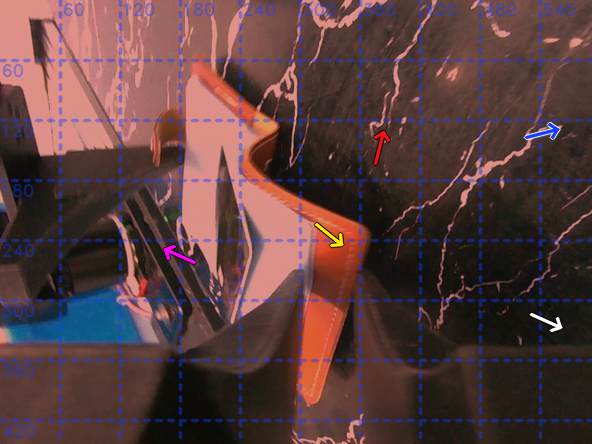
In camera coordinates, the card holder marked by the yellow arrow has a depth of thirteen centimetres.
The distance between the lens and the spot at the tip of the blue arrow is nine centimetres.
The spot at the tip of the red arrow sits thirteen centimetres from the camera.
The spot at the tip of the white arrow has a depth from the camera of ten centimetres.
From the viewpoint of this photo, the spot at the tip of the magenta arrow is thirty-five centimetres away.
